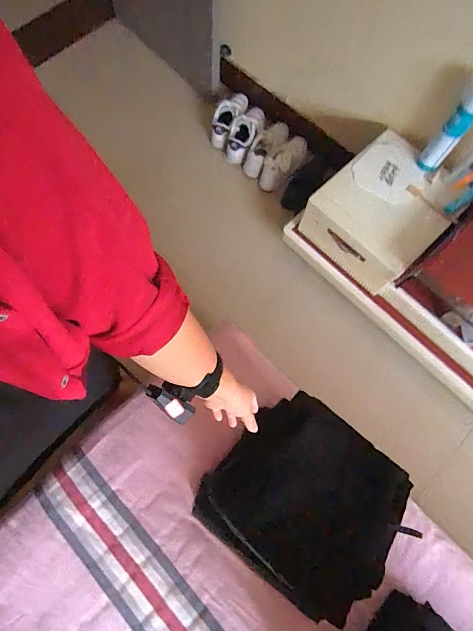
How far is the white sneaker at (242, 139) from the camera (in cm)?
150.3
